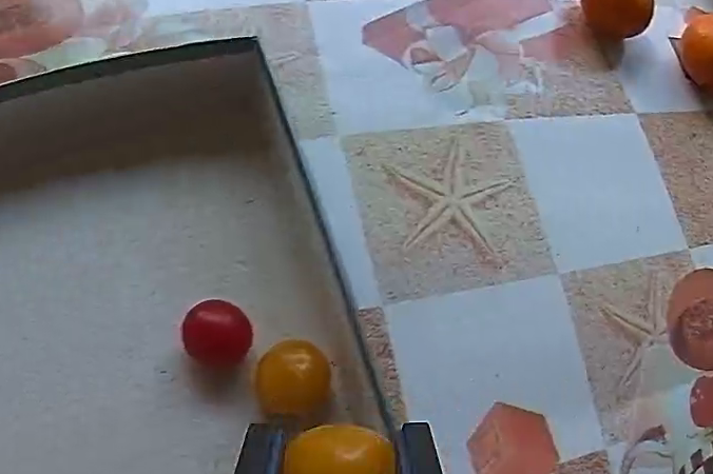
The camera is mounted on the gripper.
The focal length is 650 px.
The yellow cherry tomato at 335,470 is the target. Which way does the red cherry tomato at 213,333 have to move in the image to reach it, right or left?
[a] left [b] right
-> b
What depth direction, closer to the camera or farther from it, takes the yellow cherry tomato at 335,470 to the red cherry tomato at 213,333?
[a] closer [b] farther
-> b
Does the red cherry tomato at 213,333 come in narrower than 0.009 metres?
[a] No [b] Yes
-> a
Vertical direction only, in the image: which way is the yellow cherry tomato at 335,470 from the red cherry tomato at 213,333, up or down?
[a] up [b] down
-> b
